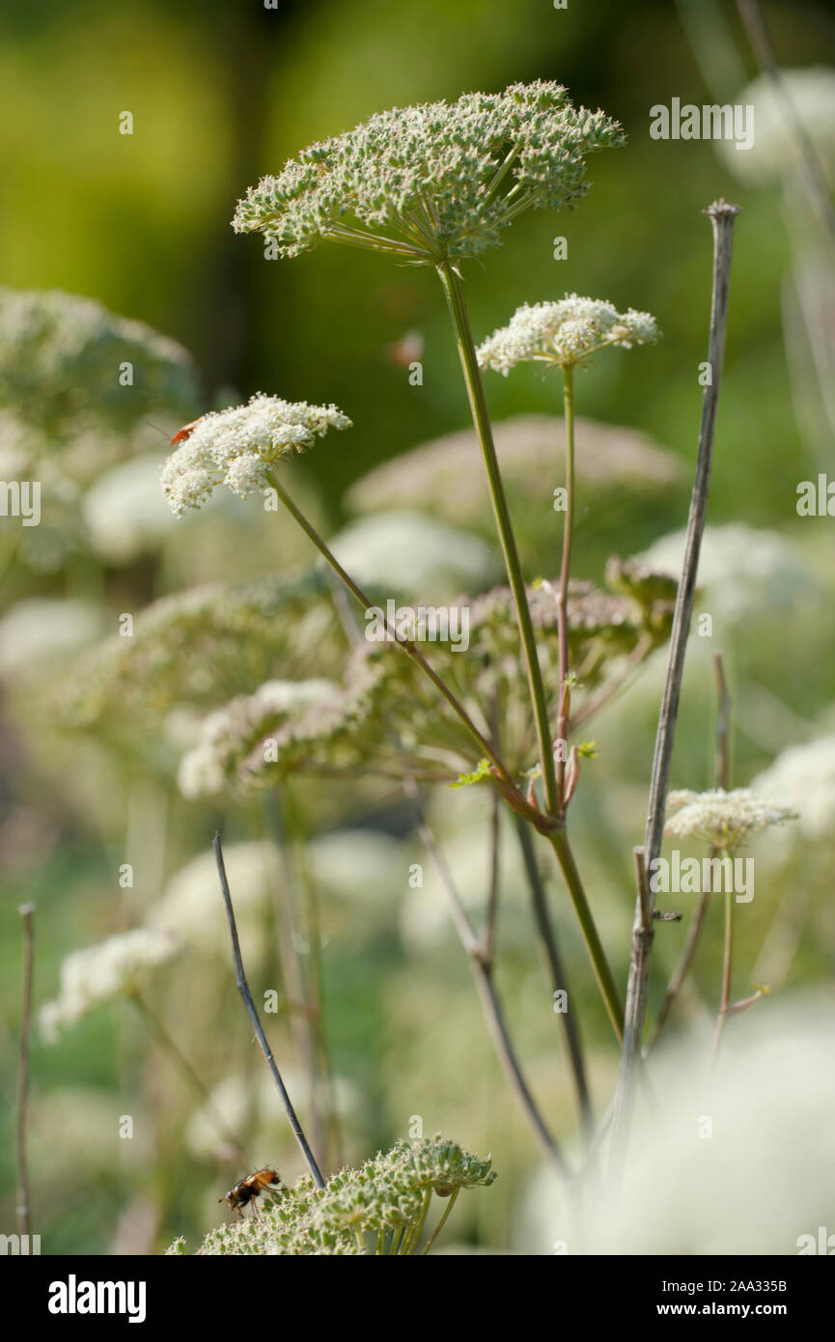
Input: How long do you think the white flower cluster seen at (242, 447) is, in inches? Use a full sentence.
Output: End to end, the white flower cluster seen at (242, 447) spans about 1.6 inches.
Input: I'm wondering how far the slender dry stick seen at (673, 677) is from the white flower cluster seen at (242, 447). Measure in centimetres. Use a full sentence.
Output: The slender dry stick seen at (673, 677) lies at a distance from the white flower cluster seen at (242, 447) of about 10.4 centimetres.
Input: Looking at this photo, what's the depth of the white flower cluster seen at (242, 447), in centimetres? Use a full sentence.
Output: The depth of the white flower cluster seen at (242, 447) is 37.9 centimetres.
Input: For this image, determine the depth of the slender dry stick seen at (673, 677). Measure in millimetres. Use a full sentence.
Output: Looking through the camera, the slender dry stick seen at (673, 677) is about 384 millimetres away.
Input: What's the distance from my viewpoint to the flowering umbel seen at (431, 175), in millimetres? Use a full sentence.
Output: From the viewpoint of this photo, the flowering umbel seen at (431, 175) is 359 millimetres away.
